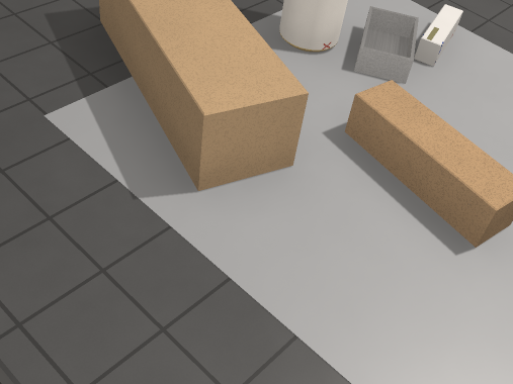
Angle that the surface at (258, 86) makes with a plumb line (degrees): 90°
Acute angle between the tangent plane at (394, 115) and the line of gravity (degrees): 89°
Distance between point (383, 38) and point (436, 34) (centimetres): 4.8 centimetres
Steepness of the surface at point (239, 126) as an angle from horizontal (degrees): 90°
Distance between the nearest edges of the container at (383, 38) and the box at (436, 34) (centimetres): 0.4 centimetres
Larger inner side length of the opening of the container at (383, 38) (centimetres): 6.7 centimetres
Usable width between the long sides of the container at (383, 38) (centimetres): 3.9 centimetres
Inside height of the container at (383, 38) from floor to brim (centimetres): 2.1 centimetres
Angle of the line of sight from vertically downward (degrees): 44°
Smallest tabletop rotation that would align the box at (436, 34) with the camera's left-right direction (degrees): 61°
